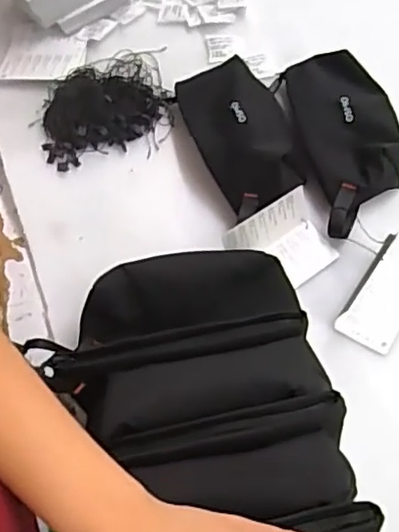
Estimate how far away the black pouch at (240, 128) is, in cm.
63.9
